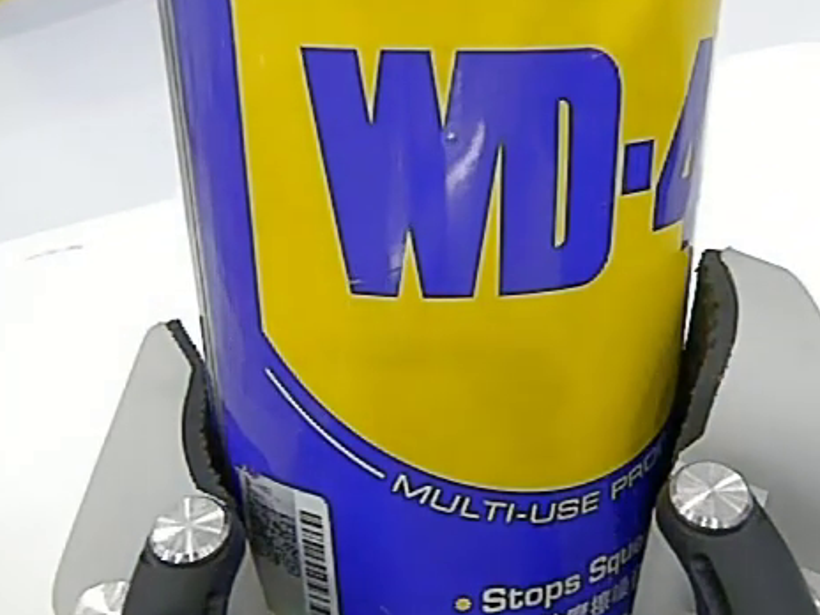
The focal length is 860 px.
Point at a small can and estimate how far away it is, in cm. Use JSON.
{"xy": [440, 2], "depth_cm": 7.0}
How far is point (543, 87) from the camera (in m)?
0.074
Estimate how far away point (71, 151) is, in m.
1.910
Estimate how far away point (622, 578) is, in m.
0.101
